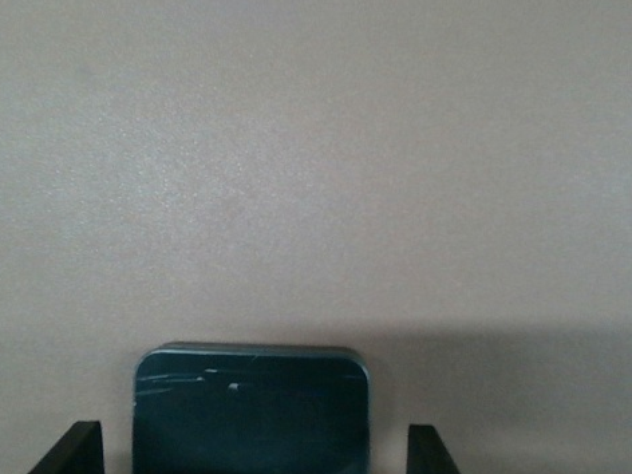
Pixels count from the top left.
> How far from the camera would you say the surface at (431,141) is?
Approximately 17.5 centimeters
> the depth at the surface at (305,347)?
Approximately 16.7 centimeters
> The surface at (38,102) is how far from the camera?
Approximately 17.9 centimeters
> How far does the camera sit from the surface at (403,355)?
Approximately 17.0 centimeters
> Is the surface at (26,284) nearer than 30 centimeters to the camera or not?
Yes
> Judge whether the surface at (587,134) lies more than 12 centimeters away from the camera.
Yes
